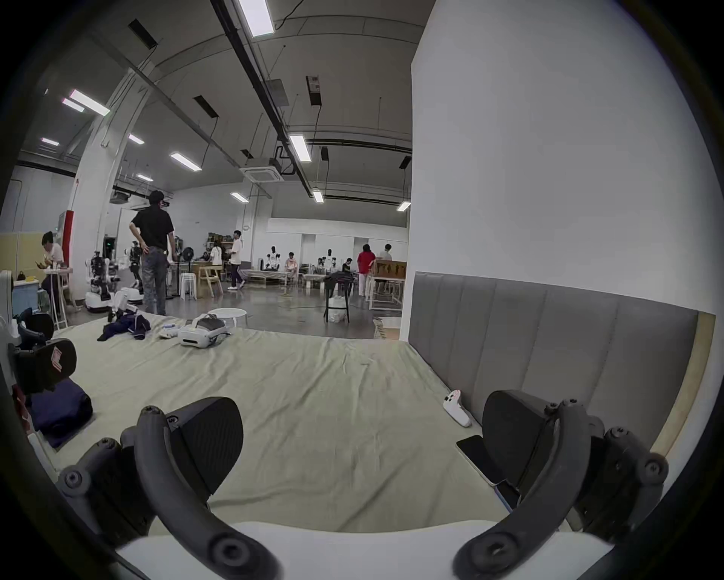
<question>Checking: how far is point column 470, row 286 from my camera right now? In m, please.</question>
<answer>0.576 m</answer>
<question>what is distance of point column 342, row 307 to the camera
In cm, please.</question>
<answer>322.1 cm</answer>
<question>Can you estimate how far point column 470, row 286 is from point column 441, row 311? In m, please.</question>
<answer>0.194 m</answer>
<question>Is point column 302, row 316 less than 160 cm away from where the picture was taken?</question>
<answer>no</answer>
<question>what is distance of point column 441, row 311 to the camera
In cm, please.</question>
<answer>74.6 cm</answer>
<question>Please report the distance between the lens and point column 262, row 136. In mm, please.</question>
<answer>5056 mm</answer>
